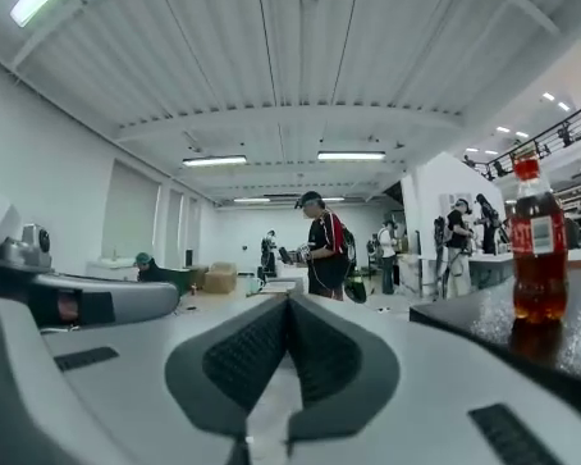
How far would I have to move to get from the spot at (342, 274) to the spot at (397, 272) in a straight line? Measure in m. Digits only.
2.65
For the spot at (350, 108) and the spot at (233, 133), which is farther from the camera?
spot at (233, 133)
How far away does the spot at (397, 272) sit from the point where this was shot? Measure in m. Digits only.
3.66
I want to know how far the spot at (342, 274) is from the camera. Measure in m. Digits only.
1.68
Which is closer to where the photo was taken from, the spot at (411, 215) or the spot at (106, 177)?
spot at (106, 177)
